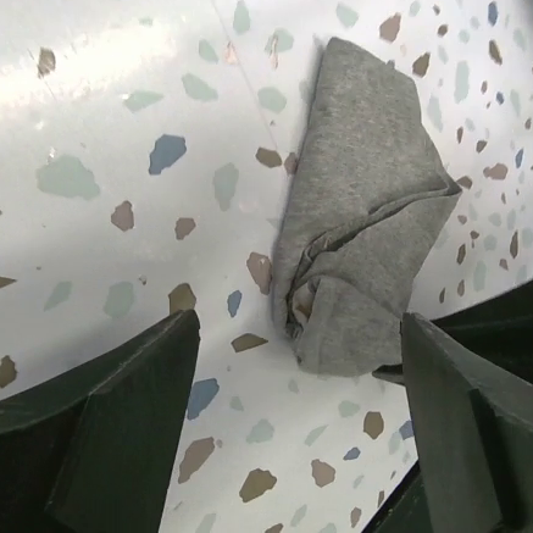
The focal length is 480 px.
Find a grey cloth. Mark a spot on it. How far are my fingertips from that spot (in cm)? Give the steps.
Where the fingertips would meet: pixel (298, 322), depth ≈ 14.8 cm
Grey cloth: pixel (372, 200), depth ≈ 24.7 cm
Ahead = object depth − fingertip depth = 24.7 − 14.8 = 9.9 cm
Right of the fingertips ≈ 3.3 cm
Down from the fingertips ≈ -4.7 cm
Distance = √(ahead² + right² + down²) = √(9.9² + 3.3² + (-4.7)²) = 11.4 cm
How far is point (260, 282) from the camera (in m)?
0.218
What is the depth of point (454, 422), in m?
0.095
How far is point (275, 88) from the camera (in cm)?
21.7
